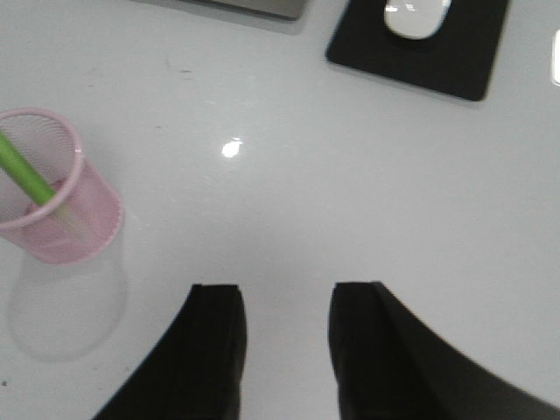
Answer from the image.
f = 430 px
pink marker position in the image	not in view
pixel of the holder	(55,197)
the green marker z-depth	27.9 cm
